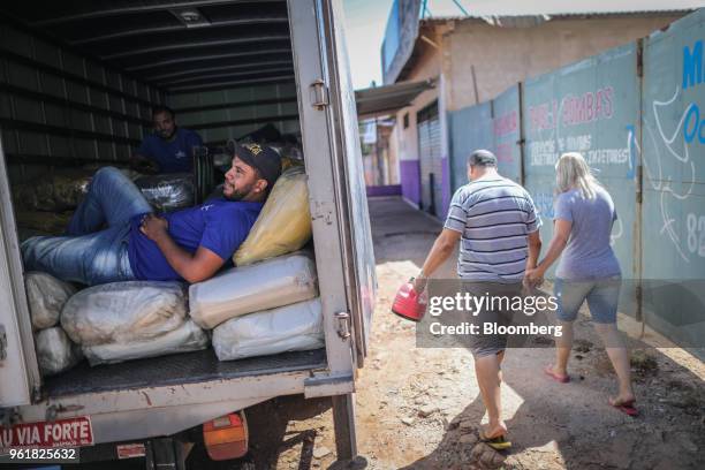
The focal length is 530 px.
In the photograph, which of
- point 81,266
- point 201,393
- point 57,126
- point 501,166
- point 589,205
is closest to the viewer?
point 201,393

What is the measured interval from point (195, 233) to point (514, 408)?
2408 millimetres

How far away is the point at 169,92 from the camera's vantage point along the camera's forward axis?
647 centimetres

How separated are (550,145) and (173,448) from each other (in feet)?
17.9

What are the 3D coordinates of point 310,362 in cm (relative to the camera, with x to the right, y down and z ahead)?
(-19, 59, 243)

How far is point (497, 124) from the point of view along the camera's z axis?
27.1ft

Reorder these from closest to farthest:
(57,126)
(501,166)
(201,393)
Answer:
(201,393) < (57,126) < (501,166)

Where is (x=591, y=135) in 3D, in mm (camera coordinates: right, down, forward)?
(2412, -1006, 5328)

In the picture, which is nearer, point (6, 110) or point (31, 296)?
point (31, 296)

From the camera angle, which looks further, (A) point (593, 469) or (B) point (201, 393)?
(A) point (593, 469)

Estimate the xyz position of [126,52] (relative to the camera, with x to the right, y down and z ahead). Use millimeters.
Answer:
(-2080, -1678, 4852)

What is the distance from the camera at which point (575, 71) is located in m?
5.57

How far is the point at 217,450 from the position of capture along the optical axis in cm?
248

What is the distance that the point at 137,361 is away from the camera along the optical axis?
2.66 meters

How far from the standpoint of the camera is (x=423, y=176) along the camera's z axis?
15.3 metres

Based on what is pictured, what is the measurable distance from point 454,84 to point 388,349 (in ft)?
24.3

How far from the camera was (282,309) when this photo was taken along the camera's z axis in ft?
8.54

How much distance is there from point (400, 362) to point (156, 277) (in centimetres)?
244

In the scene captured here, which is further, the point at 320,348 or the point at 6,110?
the point at 6,110

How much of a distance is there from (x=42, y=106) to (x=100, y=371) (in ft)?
8.80

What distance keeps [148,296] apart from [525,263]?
7.32 ft

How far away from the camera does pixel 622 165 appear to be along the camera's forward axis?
483 centimetres

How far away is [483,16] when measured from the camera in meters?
9.88
